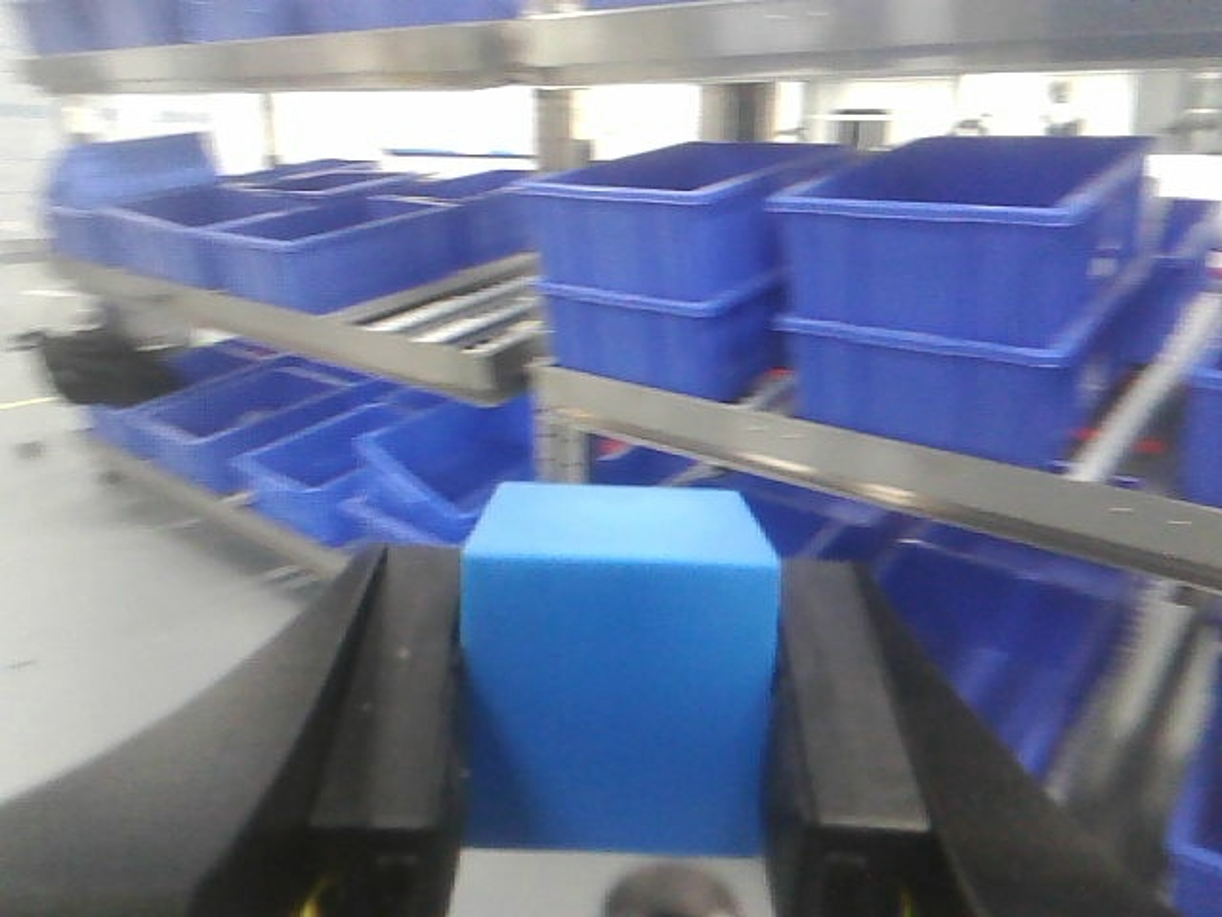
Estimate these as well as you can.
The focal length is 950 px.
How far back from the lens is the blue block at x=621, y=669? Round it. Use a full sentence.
In camera coordinates, the blue block at x=621, y=669 has a depth of 10 centimeters.

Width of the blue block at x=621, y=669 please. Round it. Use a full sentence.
A grasp on the blue block at x=621, y=669 requires a jaw opening of about 3 centimeters.

